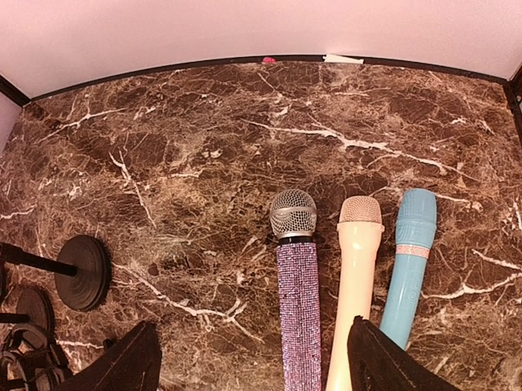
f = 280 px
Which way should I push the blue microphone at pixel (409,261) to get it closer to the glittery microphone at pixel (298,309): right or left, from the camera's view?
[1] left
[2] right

1

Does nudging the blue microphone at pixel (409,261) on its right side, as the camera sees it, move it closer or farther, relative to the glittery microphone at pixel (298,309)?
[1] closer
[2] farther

1

